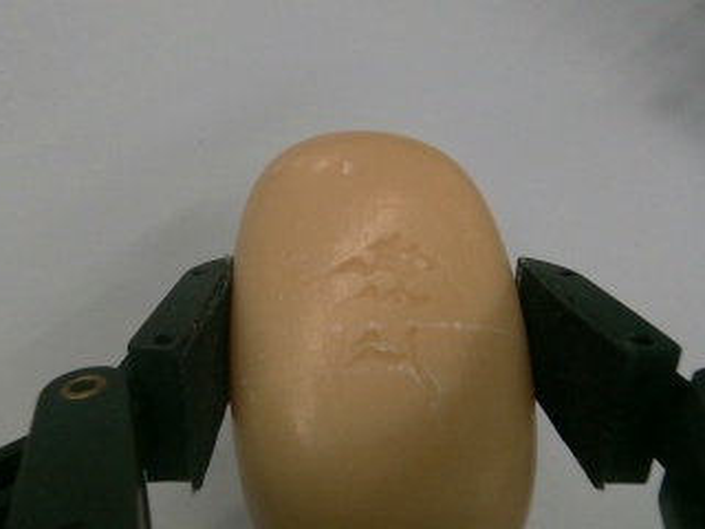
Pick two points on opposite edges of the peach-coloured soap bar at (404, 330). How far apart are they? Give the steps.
Real size ≈ 5.3 cm
Endpoints: (232, 330), (523, 330)
Apparent size = 523 - 232 = 291 px
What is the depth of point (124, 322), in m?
0.153
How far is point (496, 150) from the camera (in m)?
0.196
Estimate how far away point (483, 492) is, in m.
0.075
